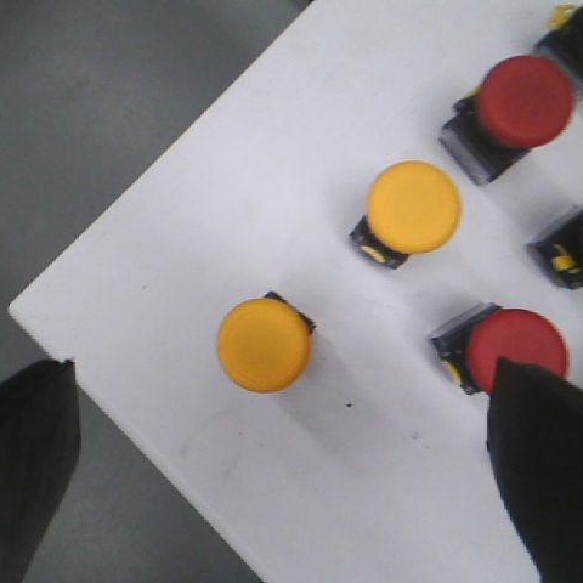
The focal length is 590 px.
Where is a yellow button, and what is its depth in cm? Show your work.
Position in the image: (414, 207)
Edges: (414, 160), (414, 253)
Size in pixels = 253 - 160 = 93 px
True size ≈ 3.8 cm
Depth = focal length * true size / size in pixels = 590 * 3.8 / 93 = 24.1 cm
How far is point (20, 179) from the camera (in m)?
1.115
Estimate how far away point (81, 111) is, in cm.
112.5
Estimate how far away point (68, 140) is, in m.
1.121
